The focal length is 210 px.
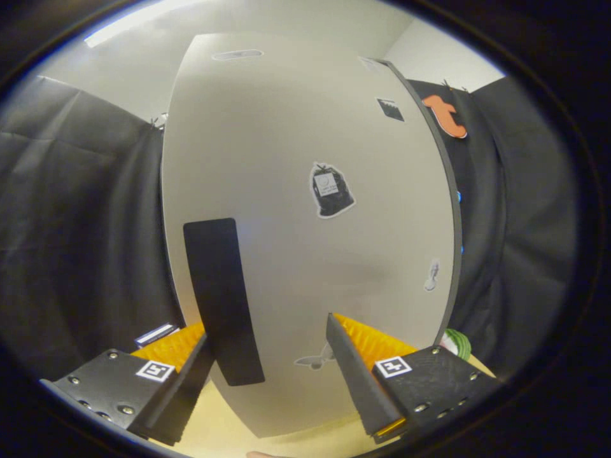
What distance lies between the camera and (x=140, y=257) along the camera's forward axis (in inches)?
22.92

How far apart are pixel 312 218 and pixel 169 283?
2.678ft

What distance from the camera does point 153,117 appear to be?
0.714 meters

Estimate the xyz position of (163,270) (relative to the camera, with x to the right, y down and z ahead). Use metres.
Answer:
(-0.560, 0.186, 0.676)

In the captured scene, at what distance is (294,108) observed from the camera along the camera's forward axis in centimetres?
13.8

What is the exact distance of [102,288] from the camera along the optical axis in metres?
0.390

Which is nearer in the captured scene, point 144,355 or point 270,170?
point 144,355

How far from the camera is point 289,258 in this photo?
134mm

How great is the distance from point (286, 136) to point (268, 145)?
0.016m

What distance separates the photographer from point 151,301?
574 millimetres

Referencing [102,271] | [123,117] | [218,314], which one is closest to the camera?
[218,314]

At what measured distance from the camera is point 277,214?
0.432 ft

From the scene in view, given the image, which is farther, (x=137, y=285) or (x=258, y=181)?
(x=137, y=285)

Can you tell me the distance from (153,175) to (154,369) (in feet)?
3.089

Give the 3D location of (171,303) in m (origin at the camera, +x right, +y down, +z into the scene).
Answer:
(-0.530, 0.346, 0.662)

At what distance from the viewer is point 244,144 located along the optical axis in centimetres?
12.6

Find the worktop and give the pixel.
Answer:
[221, 426]

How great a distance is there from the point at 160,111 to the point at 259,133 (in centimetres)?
118.2

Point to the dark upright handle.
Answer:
[223,299]
